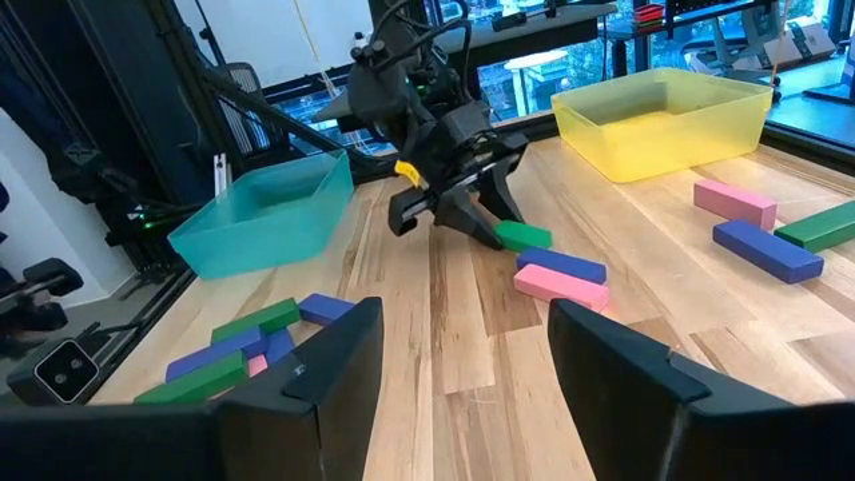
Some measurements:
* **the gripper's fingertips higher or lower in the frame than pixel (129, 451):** higher
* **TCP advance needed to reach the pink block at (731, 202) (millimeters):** 273
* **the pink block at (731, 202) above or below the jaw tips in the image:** above
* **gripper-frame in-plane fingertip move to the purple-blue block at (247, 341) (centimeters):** left: 17; down: 15
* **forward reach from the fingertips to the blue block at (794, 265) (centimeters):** 18
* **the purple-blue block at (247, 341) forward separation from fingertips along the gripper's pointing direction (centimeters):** 21
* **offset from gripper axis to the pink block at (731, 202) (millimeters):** right: 248; down: 46
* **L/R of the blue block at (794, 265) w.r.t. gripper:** right
